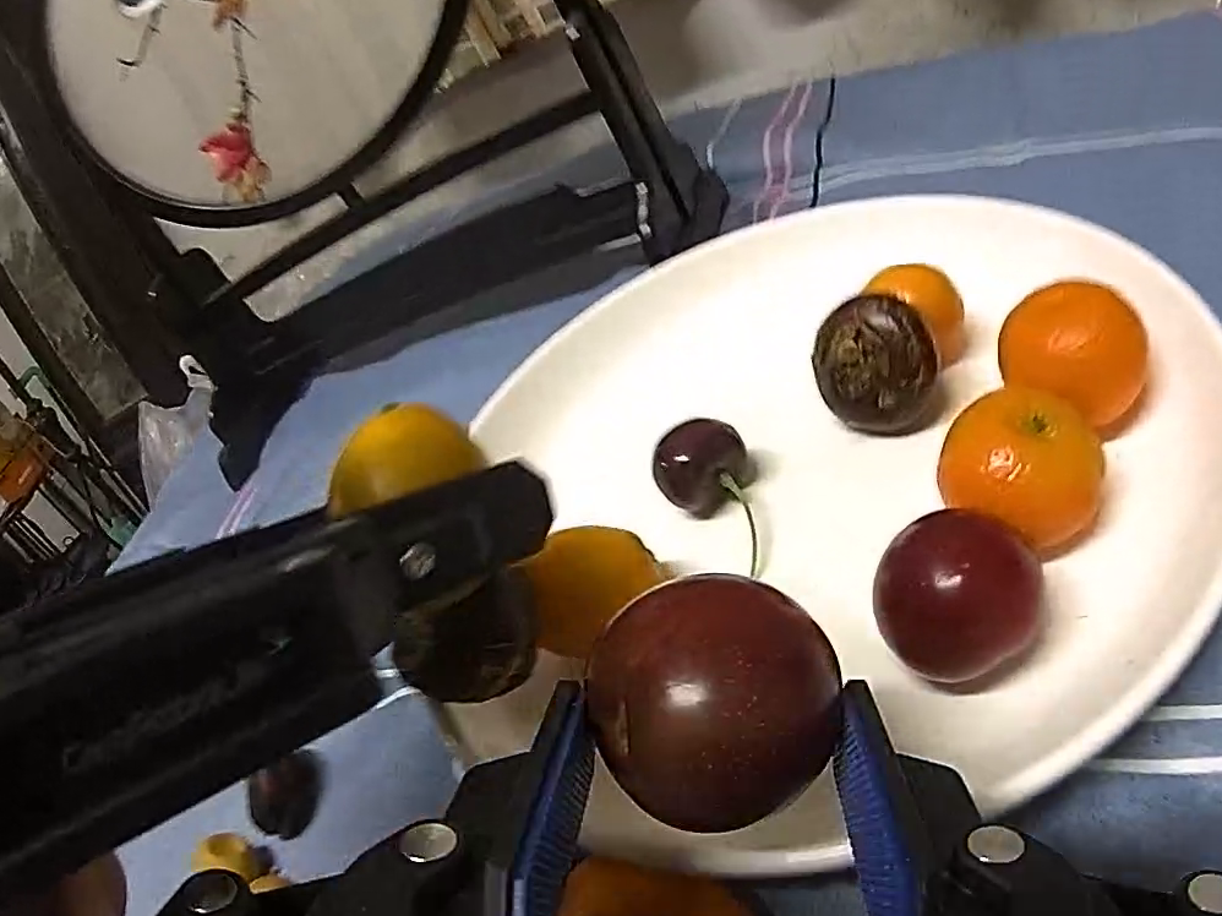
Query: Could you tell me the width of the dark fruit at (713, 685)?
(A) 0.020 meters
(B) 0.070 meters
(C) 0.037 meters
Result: C
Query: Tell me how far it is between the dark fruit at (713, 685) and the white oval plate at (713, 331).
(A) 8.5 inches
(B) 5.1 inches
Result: A
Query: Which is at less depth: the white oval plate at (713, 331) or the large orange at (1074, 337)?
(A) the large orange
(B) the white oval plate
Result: A
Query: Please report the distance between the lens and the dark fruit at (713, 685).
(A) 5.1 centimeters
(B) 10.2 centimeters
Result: B
